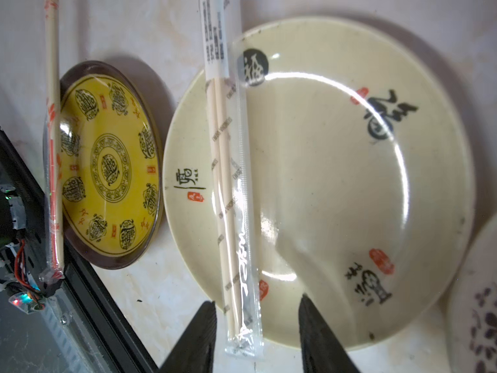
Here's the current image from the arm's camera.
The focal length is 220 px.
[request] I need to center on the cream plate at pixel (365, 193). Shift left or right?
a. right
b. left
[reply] a
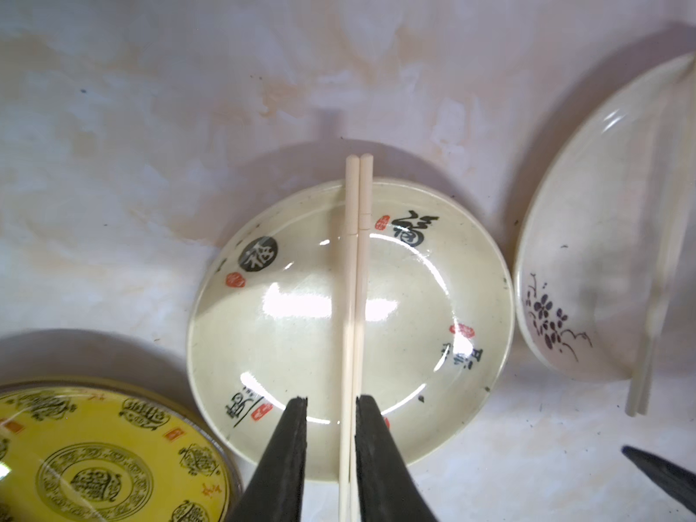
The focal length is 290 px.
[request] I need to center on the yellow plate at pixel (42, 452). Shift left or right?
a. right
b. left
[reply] b
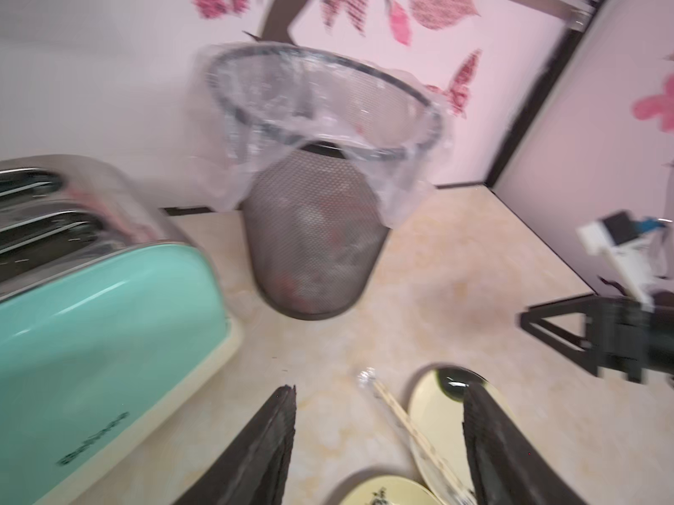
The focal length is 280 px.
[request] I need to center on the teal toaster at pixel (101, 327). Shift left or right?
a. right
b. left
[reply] b
